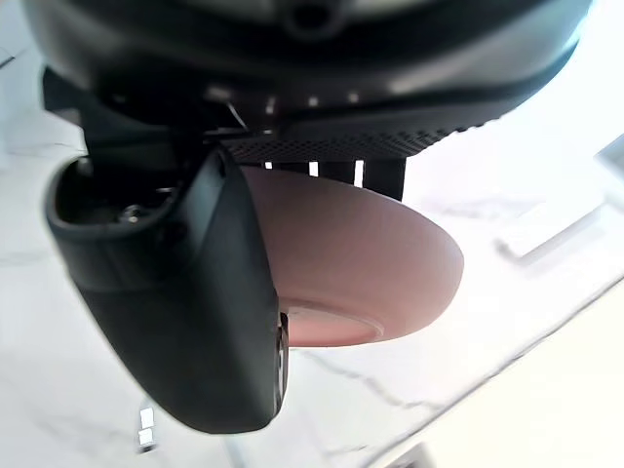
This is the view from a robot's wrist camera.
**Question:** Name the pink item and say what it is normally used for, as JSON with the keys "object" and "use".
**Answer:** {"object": "bowl", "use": "holding or serving food"}

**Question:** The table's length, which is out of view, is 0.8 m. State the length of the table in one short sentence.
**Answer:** The table is 0.8 m long.

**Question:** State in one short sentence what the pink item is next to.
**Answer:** The pink bowl is next to the black gripper.

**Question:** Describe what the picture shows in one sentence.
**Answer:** A close-up view shows black gripper parts beside a pink bowl, with a pale, grey-veined marble-look surface behind them.

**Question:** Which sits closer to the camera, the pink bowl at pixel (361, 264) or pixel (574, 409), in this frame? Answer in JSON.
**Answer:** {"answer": "pink bowl at pixel (361, 264)"}

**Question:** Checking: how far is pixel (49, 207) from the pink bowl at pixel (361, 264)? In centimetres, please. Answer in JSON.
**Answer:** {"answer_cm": 6.6}

